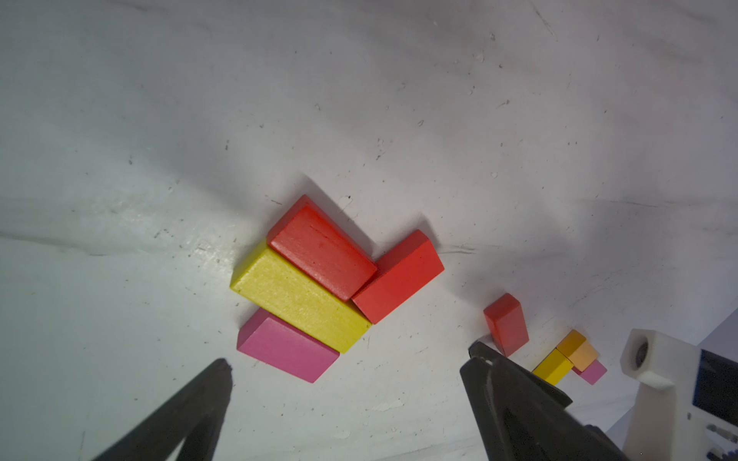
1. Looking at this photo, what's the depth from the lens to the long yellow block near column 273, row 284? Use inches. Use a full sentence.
The long yellow block near column 273, row 284 has a depth from the camera of 5.5in.
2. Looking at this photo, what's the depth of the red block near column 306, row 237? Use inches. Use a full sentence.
The red block near column 306, row 237 has a depth from the camera of 5.3in.
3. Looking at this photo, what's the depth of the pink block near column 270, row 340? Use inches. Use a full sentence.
The pink block near column 270, row 340 has a depth from the camera of 6.0in.
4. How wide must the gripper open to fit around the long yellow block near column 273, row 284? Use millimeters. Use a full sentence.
Edge to edge, the long yellow block near column 273, row 284 spans 29mm.
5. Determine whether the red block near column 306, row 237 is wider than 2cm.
Yes
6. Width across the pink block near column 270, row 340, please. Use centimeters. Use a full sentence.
A grasp on the pink block near column 270, row 340 requires a jaw opening of about 2.8cm.
